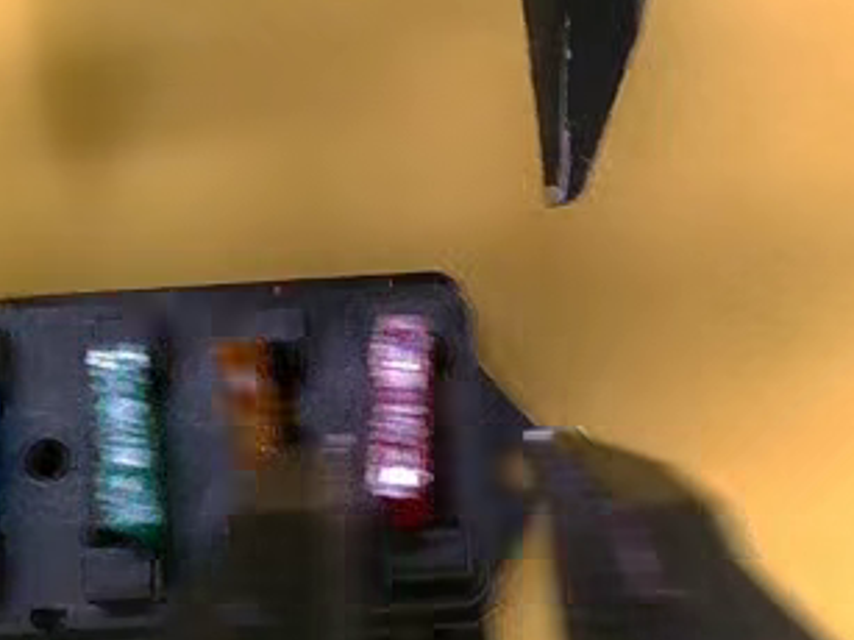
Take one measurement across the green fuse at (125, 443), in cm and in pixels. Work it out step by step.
True span ≈ 2.0 cm
Opposite edges: (120, 345), (131, 540)
Span in pixels = √((131 − 120)² + (540 − 345)²) = 195 px
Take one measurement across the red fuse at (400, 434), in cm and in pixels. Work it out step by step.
True span ≈ 2.2 cm
Opposite edges: (400, 315), (400, 527)
Span in pixels = 527 − 315 = 212 px
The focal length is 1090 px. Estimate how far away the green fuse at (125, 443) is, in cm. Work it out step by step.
Distance from the camera = focal length × true span ÷ span in pixels = 1090 × 2.0 ÷ 195 = 11.2 cm
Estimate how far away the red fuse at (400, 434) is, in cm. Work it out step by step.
Distance from the camera = focal length × true span ÷ span in pixels = 1090 × 2.2 ÷ 212 = 11.3 cm
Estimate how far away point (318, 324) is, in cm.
11.6
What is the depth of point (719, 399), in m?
0.13
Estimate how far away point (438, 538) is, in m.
0.11
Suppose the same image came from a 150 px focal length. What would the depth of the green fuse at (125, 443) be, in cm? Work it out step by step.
Distance from the camera = focal length × true span ÷ span in pixels = 150 × 2.0 ÷ 195 = 1.5 cm
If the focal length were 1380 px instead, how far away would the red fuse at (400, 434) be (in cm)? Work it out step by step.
Distance from the camera = focal length × true span ÷ span in pixels = 1380 × 2.2 ÷ 212 = 14.3 cm
